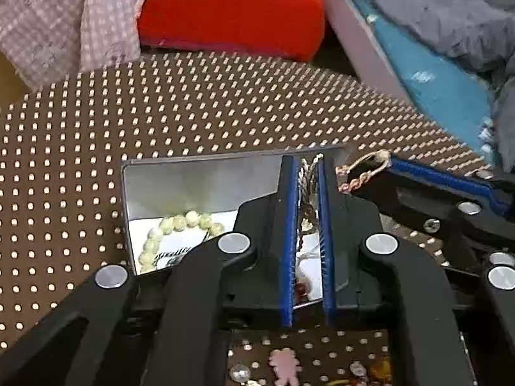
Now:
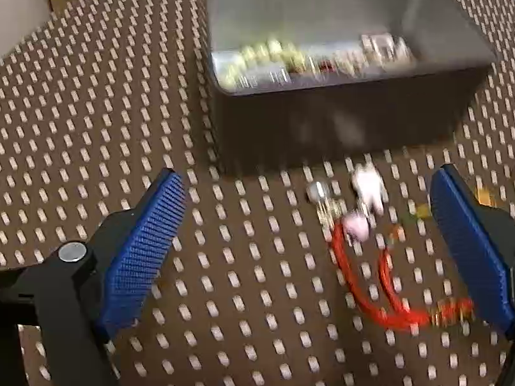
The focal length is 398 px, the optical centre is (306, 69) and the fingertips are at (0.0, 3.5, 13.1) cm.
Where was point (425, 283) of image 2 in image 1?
out of view
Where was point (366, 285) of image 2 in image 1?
out of view
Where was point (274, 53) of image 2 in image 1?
[191, 221]
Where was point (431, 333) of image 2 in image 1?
out of view
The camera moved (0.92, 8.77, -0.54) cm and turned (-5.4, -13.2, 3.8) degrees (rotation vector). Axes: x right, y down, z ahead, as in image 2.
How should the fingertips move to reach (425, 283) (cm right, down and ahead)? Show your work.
Same point in image 1: out of view, so can't triangulate
Depth by eye: about 16.0 cm
Right of the camera: about 5.6 cm
Down from the camera: about 10.0 cm
Offset = (right, down, depth) - fingertips = (5.6, 10.0, 16.0) - (0.0, 3.5, 13.1) = (5.6, 6.5, 2.9) cm
Would the fingertips close on that exact spot? no
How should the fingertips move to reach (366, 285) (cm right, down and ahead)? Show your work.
Same point in image 1: out of view, so can't triangulate
Depth by eye: about 15.8 cm
Right of the camera: about 2.7 cm
Down from the camera: about 9.7 cm
Offset = (right, down, depth) - fingertips = (2.7, 9.7, 15.8) - (0.0, 3.5, 13.1) = (2.7, 6.2, 2.7) cm
Would the fingertips close on that exact spot? no
